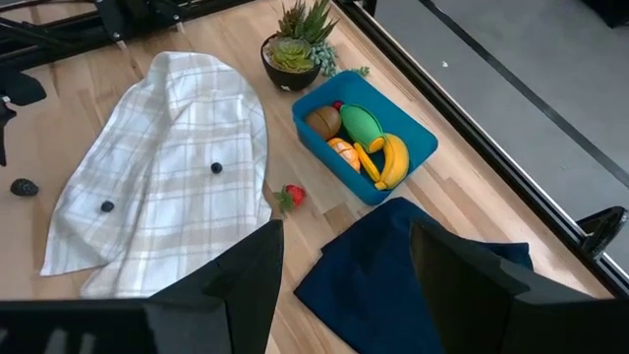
<question>In a mirror-image copy of the picture, is the small red toy strawberry at (x=290, y=196) farther right than the yellow toy banana at (x=394, y=159)?
[A] no
[B] yes</question>
<answer>B</answer>
<question>Would a robot that believes the small red toy strawberry at (x=290, y=196) is further right than the yellow toy banana at (x=394, y=159) in this view be mistaken?
[A] yes
[B] no</question>
<answer>A</answer>
